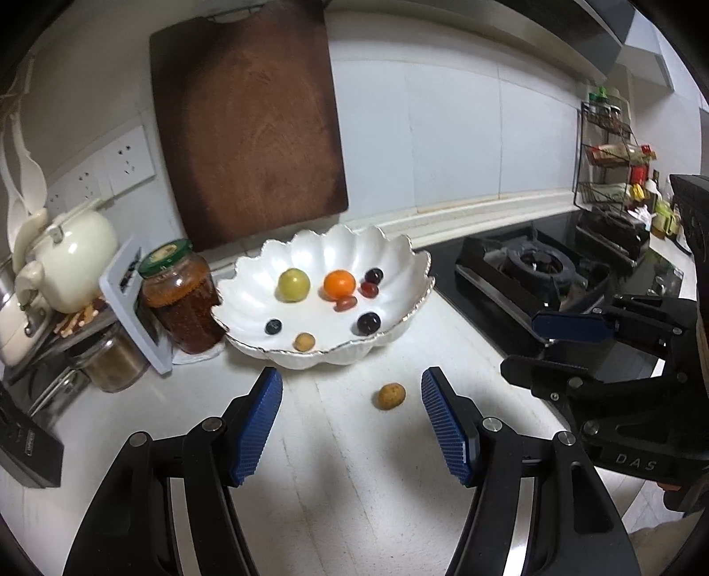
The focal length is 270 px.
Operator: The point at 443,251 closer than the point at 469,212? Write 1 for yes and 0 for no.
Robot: 1
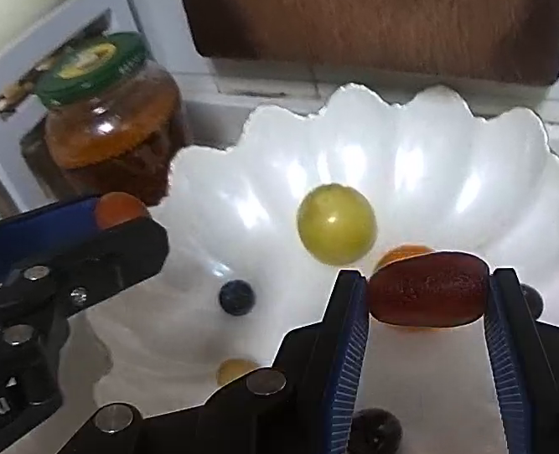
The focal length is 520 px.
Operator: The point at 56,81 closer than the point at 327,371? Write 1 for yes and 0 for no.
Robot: 0
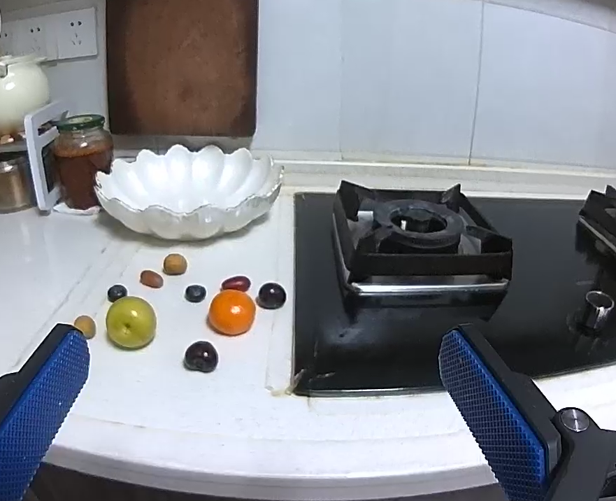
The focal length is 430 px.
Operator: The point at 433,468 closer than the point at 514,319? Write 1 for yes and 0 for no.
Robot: 1
